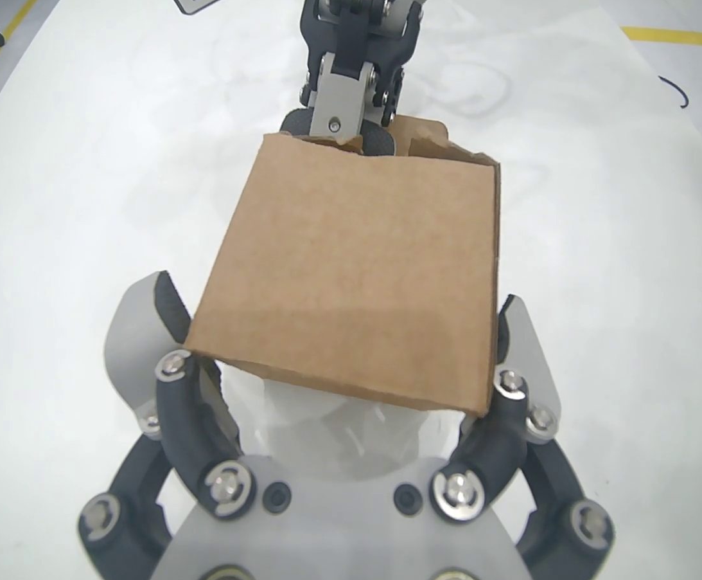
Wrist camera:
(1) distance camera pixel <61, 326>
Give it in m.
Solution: 0.163 metres.
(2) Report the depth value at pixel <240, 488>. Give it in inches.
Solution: 2.3 inches.
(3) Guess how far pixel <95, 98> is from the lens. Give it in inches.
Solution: 9.1 inches.
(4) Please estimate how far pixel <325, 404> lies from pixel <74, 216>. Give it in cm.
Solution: 20.4 centimetres.
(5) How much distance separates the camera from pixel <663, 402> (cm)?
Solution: 14.6 centimetres.
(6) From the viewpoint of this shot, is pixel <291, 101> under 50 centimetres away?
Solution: Yep.
